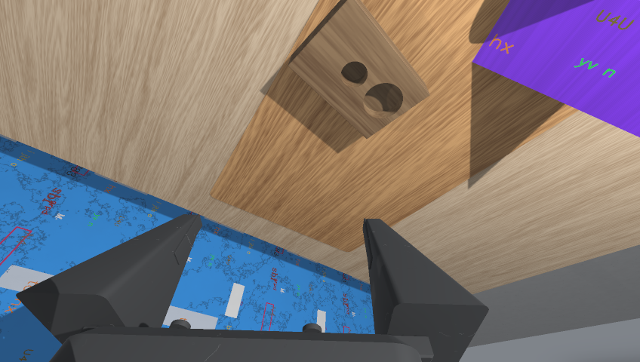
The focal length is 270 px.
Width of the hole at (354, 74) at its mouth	26 millimeters
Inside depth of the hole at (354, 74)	16 millimeters
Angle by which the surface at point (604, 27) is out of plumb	57 deg
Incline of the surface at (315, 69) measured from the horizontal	0 deg
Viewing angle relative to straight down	46 deg
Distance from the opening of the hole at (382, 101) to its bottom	14 millimeters
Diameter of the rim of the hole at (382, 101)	41 millimeters
